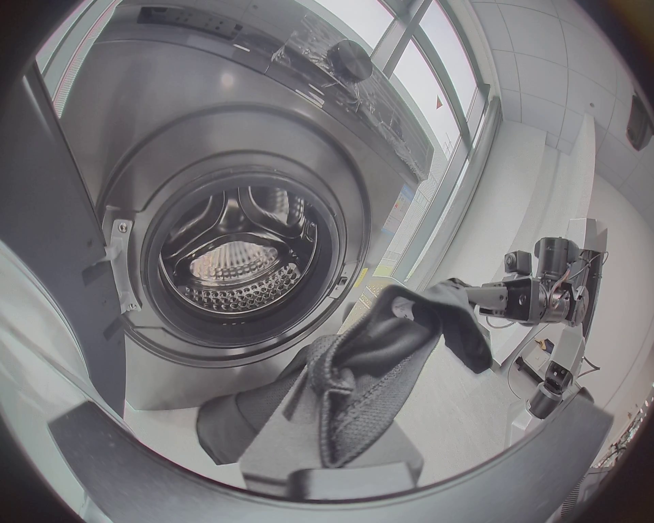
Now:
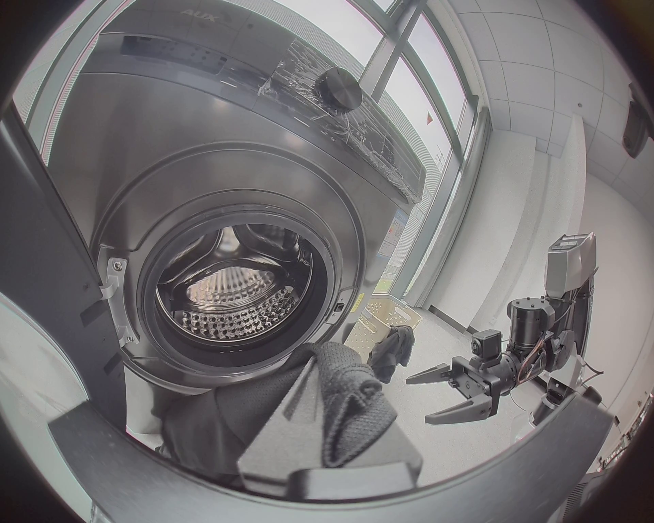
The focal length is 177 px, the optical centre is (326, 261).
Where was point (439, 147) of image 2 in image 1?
[447, 134]
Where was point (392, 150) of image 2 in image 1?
[400, 124]
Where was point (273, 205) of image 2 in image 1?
[281, 168]
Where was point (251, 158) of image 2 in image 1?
[261, 120]
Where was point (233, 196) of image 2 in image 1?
[242, 157]
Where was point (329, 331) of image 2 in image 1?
[332, 305]
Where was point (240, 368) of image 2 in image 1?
[242, 339]
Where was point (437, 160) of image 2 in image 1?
[445, 148]
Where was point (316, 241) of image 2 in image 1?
[322, 208]
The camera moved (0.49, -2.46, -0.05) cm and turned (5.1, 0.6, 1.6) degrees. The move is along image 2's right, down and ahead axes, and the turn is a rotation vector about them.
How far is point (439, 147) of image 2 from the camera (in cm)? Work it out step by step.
Same point in image 1: (447, 134)
Lens distortion: too large to triangulate
Depth ~ 142.8 cm
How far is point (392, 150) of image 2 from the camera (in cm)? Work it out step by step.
Same point in image 1: (400, 124)
Lens distortion: too large to triangulate
Depth ~ 25.9 cm
